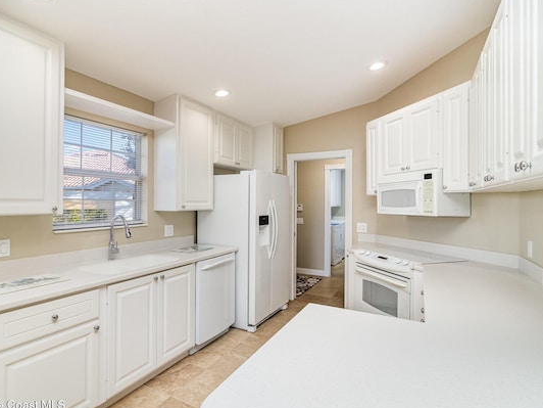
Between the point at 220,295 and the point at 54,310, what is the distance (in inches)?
62.0

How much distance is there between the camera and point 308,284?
490 cm

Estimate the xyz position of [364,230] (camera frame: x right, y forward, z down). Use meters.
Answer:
(1.20, 3.78, 0.35)

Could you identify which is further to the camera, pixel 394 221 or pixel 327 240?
pixel 327 240

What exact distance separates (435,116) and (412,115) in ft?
0.78

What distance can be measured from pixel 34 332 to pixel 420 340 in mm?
1820

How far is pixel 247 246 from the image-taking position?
314 cm

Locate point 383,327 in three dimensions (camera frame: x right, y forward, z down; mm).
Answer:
(426, 1121, 475)

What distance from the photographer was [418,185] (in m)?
2.54

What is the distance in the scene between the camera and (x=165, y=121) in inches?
103

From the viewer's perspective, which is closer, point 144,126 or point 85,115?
point 85,115

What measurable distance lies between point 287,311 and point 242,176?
6.19 feet

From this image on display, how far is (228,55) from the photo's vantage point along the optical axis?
7.21ft

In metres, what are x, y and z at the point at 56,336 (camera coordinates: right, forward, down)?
(-1.20, 1.53, 0.74)

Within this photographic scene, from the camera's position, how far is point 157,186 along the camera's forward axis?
2.82 metres

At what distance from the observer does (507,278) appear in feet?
6.19

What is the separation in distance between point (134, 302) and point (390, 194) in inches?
96.7

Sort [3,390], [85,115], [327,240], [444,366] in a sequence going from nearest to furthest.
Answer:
1. [444,366]
2. [3,390]
3. [85,115]
4. [327,240]

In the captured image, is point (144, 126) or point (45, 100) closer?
point (45, 100)

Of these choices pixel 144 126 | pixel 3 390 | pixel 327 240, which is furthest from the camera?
pixel 327 240

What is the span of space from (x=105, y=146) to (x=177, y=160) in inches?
24.4

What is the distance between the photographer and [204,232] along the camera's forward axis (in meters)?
3.34

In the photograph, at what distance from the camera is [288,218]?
151 inches
